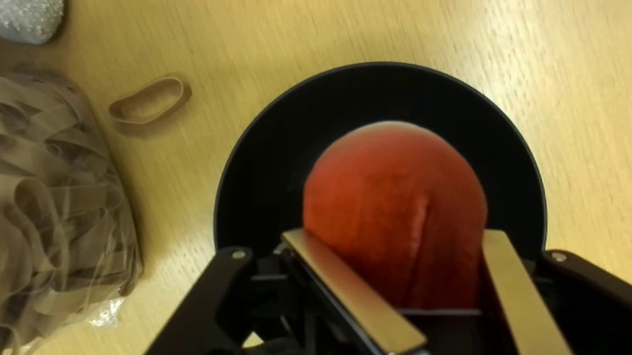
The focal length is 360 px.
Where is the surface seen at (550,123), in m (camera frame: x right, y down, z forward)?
(0.155, -0.037, 0.242)

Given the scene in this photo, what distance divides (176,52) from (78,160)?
9.5 cm

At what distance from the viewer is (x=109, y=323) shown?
0.932 feet

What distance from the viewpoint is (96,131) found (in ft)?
0.807

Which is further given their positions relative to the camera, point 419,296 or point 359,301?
point 419,296

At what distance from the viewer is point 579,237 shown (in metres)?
0.253

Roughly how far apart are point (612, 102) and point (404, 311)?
23.5cm

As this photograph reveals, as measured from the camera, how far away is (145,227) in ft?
0.888

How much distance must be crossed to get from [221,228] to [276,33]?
134 millimetres

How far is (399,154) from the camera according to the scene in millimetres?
110

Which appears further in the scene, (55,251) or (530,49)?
(530,49)

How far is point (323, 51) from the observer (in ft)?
0.797

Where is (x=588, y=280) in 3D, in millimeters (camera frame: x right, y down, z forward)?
(84, 31, 112)

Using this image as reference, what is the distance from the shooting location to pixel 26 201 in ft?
0.523

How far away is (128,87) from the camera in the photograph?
25.4 cm

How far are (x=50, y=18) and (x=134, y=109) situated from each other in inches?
2.71

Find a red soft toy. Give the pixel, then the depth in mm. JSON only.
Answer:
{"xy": [390, 182], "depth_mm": 106}

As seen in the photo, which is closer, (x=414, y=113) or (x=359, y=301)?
(x=359, y=301)
